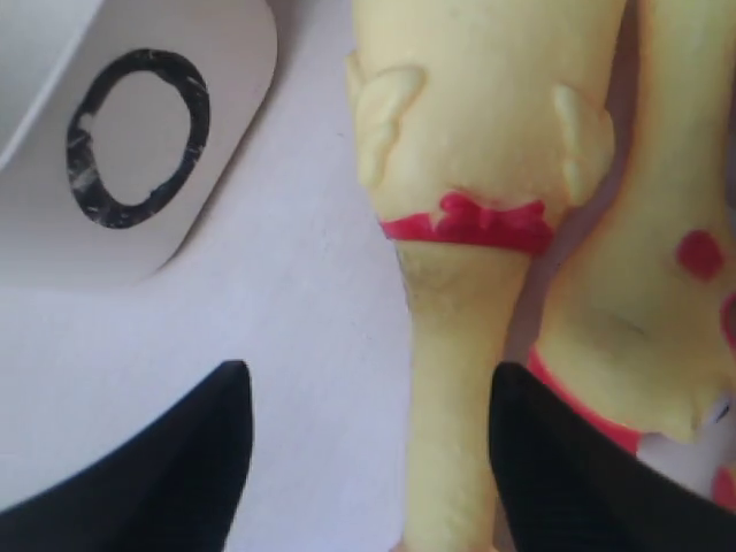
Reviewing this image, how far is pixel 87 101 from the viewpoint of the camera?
0.554ft

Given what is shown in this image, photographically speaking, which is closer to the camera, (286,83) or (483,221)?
(483,221)

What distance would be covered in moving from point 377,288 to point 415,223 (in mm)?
66

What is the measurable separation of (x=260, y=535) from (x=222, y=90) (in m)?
0.16

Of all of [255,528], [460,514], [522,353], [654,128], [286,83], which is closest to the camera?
[460,514]

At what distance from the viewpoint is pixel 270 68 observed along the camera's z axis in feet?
0.78

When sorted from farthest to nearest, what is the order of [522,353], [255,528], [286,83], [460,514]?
1. [286,83]
2. [255,528]
3. [522,353]
4. [460,514]

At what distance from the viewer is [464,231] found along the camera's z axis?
14.4 centimetres

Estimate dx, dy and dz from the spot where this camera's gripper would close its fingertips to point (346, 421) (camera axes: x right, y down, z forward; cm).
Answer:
(-0.9, 2.9, 8.3)

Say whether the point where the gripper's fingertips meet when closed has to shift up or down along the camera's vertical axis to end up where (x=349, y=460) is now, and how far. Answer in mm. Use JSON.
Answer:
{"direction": "down", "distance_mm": 42}

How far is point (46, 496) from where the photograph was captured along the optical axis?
0.07m

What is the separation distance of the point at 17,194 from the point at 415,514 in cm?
14.3

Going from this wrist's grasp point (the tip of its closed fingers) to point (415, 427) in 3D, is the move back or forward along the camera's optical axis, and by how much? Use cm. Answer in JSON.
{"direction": "forward", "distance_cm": 2.9}

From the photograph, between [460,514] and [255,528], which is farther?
[255,528]

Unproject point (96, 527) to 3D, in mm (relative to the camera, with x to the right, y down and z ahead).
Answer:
(-29, 30, 61)

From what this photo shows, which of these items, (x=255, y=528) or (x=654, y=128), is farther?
(x=255, y=528)

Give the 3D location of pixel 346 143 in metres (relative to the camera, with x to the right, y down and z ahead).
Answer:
(-0.008, -0.043, 0.229)

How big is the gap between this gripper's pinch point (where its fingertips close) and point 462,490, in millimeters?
40

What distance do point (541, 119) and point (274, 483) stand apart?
15.5 centimetres

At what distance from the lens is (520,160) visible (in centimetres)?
14.6

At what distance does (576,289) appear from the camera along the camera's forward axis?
155 millimetres

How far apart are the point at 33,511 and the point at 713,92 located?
179mm

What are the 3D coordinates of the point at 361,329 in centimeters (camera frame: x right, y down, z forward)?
(-0.2, 2.9, 20.8)

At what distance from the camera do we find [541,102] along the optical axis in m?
0.15

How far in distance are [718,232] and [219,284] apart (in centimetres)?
17.8

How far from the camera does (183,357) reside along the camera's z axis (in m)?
0.24

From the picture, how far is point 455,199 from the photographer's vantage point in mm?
144
